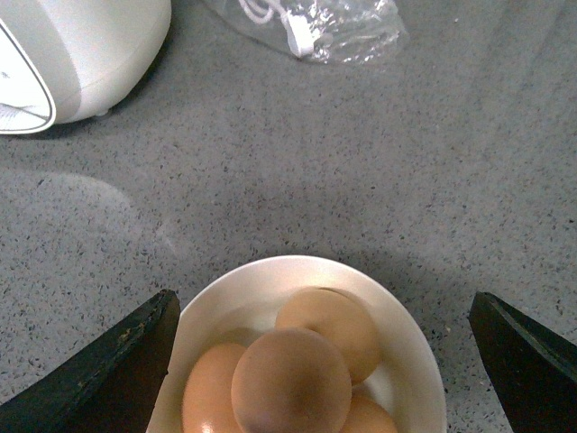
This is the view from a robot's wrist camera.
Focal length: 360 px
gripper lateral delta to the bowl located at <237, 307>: 3 centimeters to the left
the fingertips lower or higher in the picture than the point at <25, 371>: higher
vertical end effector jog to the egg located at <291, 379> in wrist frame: 3 centimeters down
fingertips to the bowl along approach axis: 6 centimeters
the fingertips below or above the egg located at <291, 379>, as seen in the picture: above
